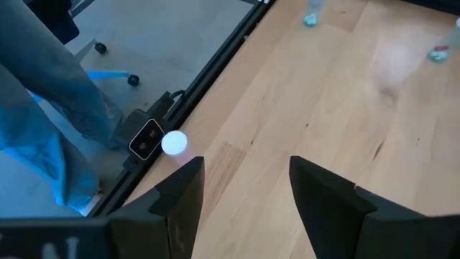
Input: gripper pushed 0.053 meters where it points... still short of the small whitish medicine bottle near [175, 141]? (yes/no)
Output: yes
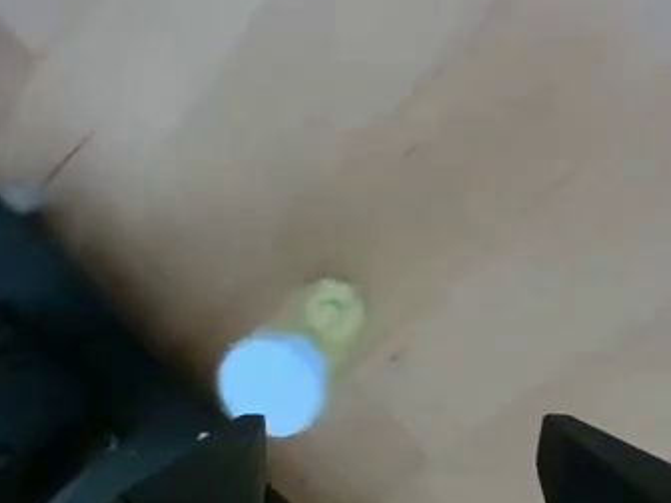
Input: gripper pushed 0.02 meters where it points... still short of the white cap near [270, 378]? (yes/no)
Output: yes
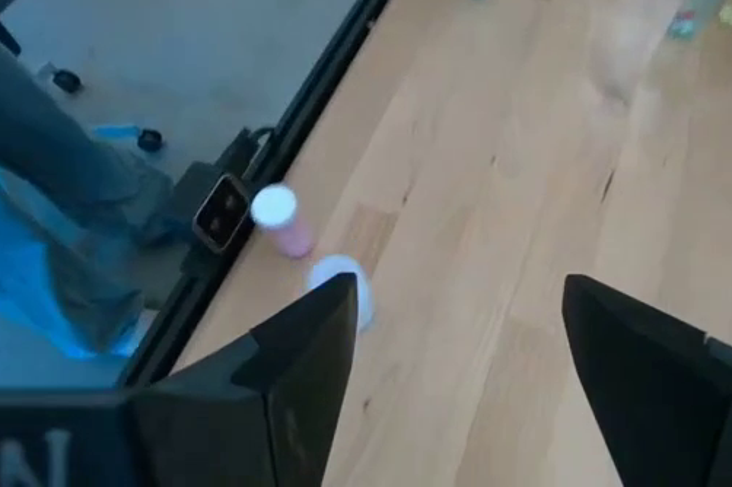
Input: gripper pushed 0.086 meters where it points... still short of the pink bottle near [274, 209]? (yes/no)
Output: yes
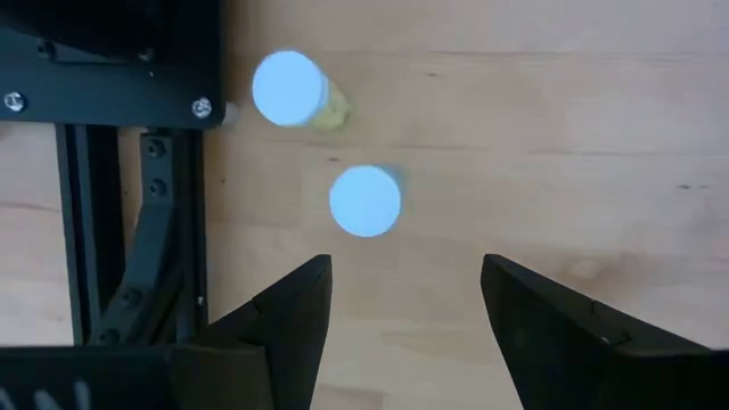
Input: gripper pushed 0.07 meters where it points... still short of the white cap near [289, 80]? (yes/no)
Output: no
